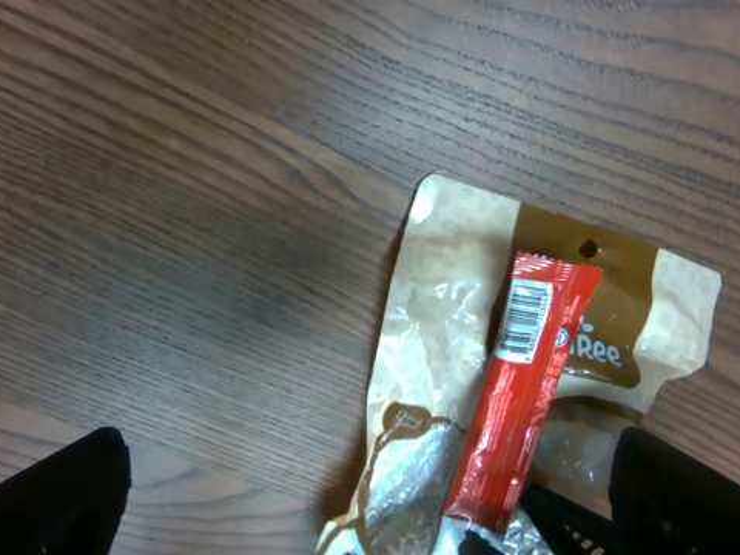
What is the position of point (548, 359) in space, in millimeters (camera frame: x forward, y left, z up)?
(197, -69, -32)

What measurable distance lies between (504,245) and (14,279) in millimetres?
204

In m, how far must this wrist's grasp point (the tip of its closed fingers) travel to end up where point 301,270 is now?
0.13

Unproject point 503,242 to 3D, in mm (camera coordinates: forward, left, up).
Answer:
(216, -57, 15)

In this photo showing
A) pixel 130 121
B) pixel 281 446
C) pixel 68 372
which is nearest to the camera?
pixel 130 121

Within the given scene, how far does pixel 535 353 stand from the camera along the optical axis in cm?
19.6

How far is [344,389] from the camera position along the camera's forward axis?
9.21 inches

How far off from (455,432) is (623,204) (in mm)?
125

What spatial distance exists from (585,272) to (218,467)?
18.8 cm

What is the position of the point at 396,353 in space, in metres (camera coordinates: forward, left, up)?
(0.225, -0.012, -0.034)

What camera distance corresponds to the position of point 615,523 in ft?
0.27

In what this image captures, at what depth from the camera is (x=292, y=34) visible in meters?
0.18

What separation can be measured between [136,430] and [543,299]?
7.43 inches

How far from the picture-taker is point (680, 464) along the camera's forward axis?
2.74 inches

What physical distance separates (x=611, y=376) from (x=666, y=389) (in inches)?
2.66

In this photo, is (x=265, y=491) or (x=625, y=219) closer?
(x=625, y=219)

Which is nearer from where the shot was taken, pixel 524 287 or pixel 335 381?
pixel 524 287

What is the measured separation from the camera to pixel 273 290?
0.21 meters

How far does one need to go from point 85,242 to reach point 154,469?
4.45 inches

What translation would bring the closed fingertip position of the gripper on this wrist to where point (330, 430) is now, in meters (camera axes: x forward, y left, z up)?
(0.145, 0.016, -0.040)

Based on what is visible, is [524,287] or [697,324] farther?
[697,324]

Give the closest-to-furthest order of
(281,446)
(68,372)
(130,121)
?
1. (130,121)
2. (68,372)
3. (281,446)

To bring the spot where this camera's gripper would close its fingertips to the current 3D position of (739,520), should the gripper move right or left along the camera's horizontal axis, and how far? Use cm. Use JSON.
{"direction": "right", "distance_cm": 4.4}

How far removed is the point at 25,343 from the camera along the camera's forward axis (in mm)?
209

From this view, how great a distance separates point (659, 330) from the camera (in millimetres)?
228

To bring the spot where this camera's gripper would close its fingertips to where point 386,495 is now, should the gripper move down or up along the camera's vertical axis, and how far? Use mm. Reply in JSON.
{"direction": "down", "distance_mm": 68}

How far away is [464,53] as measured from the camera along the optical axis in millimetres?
193
